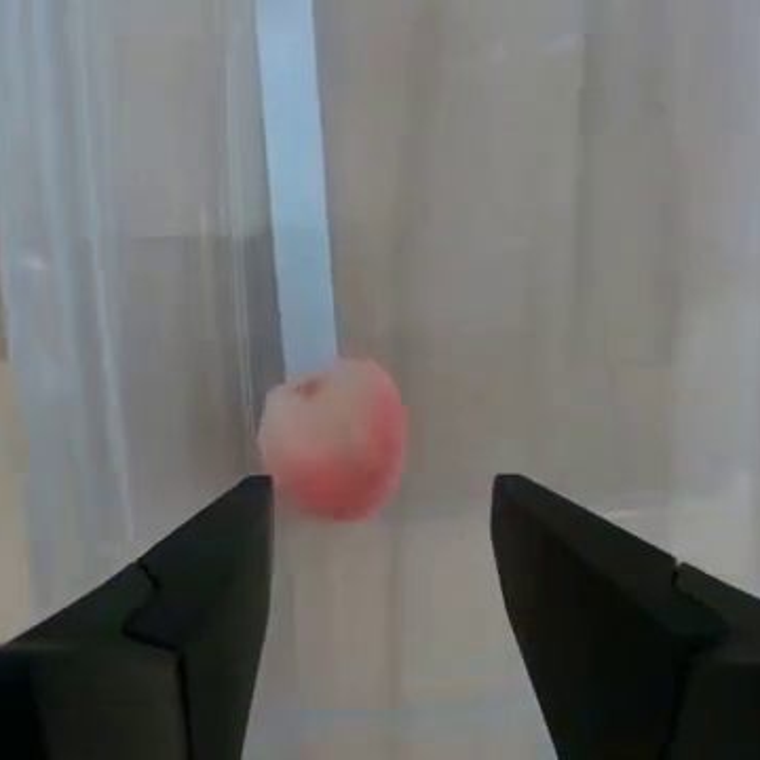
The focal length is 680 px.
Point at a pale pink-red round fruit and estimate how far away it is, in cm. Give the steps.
Location: (336, 414)
Endpoints: (332, 368), (332, 518)
Apparent size = 518 - 368 = 150 px
Actual size ≈ 3.4 cm
Distance = focal length · actual size / apparent size = 680 · 3.4 / 150 = 15.4 cm
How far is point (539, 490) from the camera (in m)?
0.100
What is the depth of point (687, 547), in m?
0.177
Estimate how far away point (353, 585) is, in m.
0.171
